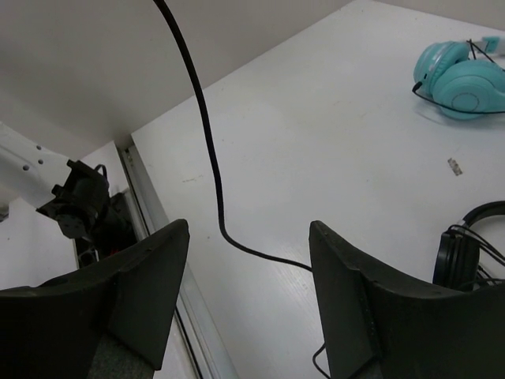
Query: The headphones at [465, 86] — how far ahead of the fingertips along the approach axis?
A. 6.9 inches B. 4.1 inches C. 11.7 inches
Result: C.
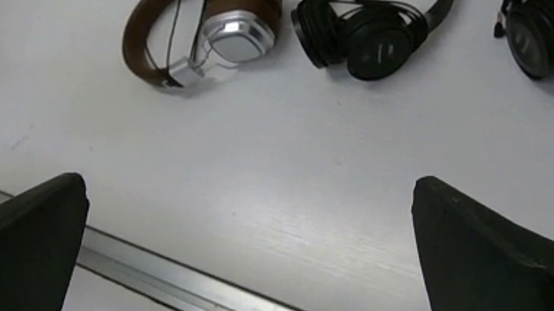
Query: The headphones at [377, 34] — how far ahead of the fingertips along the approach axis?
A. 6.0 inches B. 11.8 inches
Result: B.
